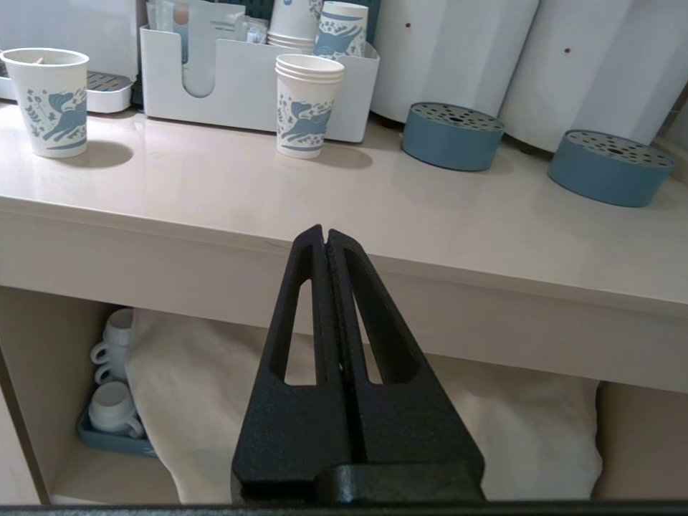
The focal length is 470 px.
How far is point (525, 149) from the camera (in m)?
0.667
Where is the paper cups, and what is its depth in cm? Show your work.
Position in the image: (309, 108)
Edges: (303, 158), (310, 54)
Span in the image = sqrt((310 - 303)^2 + (158 - 54)^2) = 104 px
Real span ≈ 11.3 cm
Depth = focal length * real span / span in the image = 470 * 11.3 / 104 = 51.1 cm
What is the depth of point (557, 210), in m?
0.504
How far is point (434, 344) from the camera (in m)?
0.438
